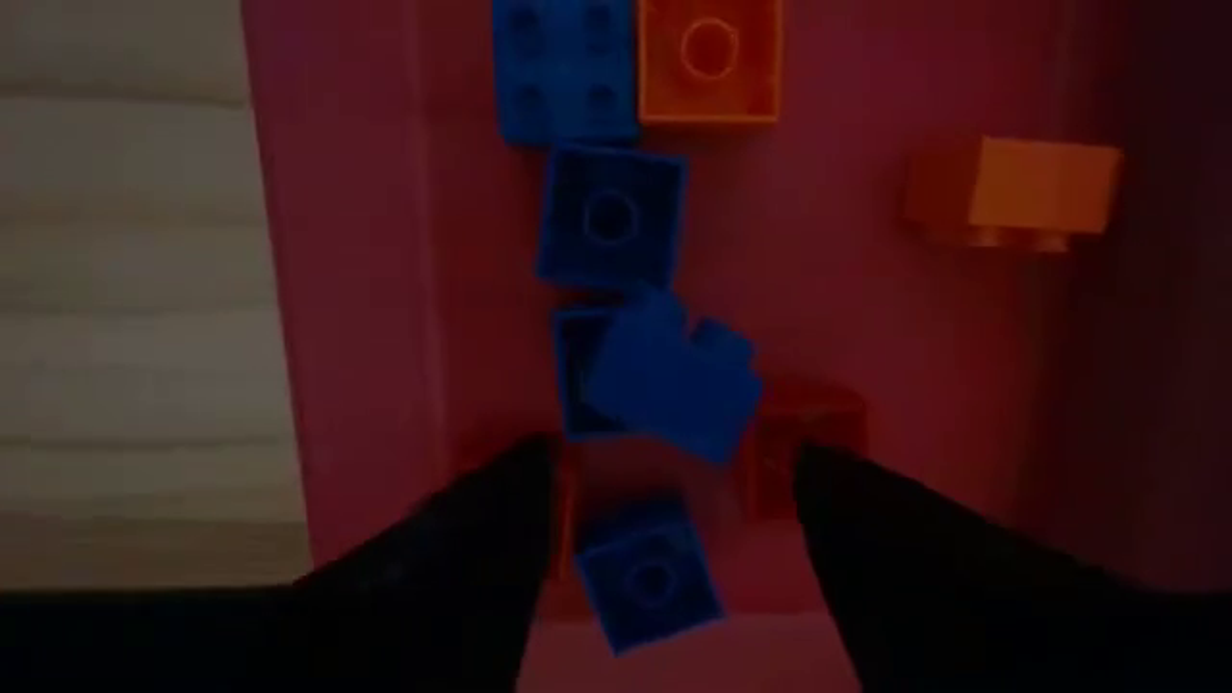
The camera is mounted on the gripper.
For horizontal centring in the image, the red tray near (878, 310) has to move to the left.
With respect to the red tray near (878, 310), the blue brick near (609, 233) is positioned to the left in the frame.
